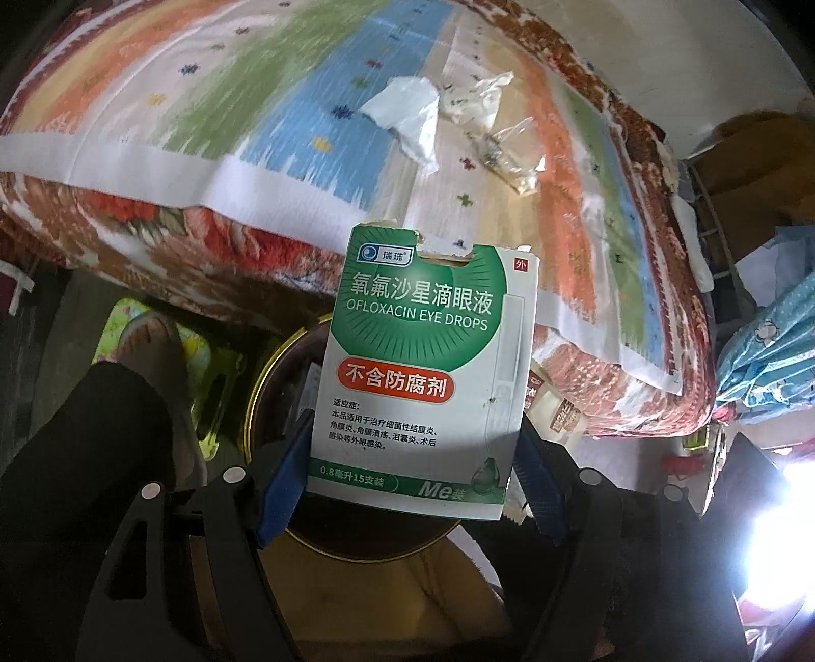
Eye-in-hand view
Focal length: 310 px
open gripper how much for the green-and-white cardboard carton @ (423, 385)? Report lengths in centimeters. 6.8 centimeters.
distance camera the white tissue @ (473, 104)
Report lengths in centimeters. 27.1 centimeters.
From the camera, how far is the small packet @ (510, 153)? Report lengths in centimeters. 29.3 centimeters.
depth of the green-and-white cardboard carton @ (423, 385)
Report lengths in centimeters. 9.8 centimeters.
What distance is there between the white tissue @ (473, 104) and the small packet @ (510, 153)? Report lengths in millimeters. 70 millimeters.
